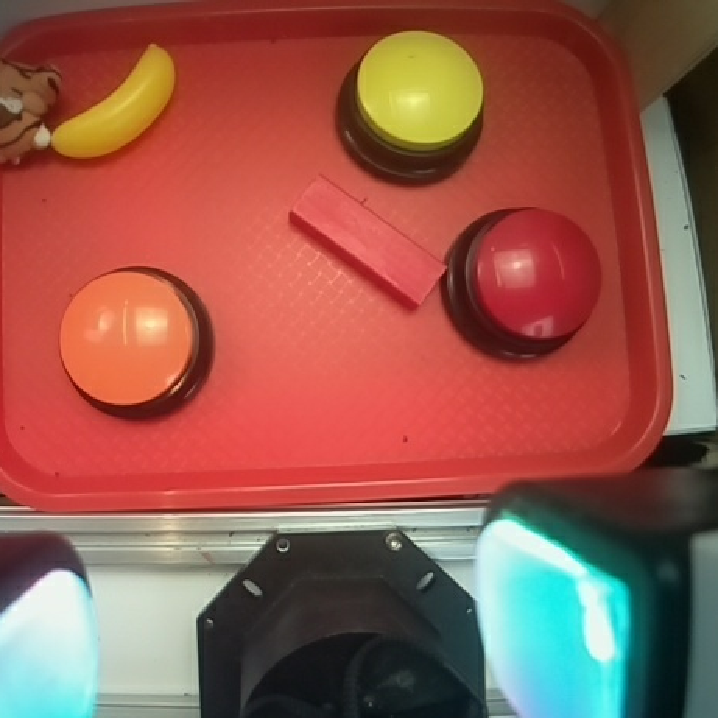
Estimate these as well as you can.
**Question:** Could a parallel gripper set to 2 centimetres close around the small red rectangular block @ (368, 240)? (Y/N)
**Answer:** N

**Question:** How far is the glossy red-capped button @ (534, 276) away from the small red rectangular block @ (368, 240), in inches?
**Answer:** approx 3.6 inches

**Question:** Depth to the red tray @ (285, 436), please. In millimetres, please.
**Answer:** About 298 millimetres.

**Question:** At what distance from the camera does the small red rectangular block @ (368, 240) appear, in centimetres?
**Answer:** About 29.0 centimetres.

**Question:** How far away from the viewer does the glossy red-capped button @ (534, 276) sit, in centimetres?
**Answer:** It's roughly 27.0 centimetres from the lens.

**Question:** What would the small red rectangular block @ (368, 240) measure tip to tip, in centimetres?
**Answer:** It comes to about 9.2 centimetres.

